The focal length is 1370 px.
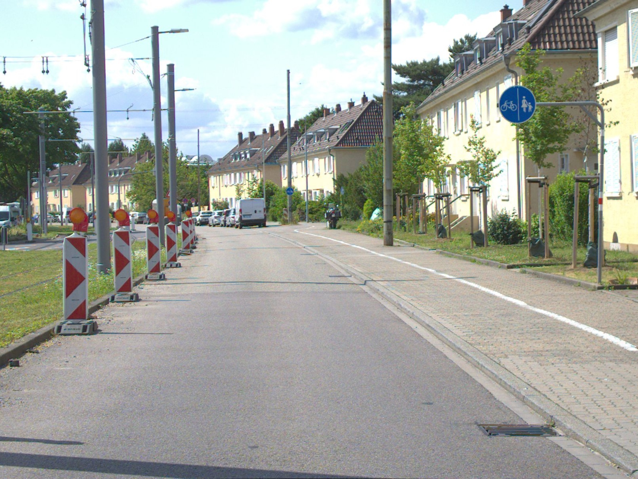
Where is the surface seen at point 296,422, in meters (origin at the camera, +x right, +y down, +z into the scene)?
(-0.16, 1.31, 9.85)

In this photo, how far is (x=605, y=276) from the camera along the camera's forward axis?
24.1m

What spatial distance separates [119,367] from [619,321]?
6.40 meters

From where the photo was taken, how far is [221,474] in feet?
25.7

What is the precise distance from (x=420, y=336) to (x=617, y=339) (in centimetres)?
241

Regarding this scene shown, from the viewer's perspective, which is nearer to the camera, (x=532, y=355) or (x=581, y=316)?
(x=532, y=355)

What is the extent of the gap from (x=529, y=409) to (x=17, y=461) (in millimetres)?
4203

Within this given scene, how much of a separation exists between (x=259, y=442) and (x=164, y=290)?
53.7ft

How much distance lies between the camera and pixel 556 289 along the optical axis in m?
21.9

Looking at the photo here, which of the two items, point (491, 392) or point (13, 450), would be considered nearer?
point (13, 450)

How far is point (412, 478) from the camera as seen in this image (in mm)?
7804

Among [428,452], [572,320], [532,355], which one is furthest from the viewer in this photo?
[572,320]

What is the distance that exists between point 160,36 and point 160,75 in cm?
147

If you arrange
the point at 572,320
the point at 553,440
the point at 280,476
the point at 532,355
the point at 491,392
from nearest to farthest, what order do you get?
the point at 280,476 → the point at 553,440 → the point at 491,392 → the point at 532,355 → the point at 572,320

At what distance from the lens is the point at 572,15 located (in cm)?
4696

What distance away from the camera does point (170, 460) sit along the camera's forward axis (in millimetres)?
8318

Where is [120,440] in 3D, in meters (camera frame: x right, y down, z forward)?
(-1.31, 1.32, 9.02)

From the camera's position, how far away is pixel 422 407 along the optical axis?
1067cm

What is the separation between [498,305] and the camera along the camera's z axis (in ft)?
63.3

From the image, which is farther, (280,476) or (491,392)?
(491,392)

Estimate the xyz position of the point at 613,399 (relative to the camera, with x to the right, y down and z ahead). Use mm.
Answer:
(2258, 1217, 10500)

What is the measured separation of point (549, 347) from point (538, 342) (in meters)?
0.42

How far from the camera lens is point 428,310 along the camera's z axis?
18684mm
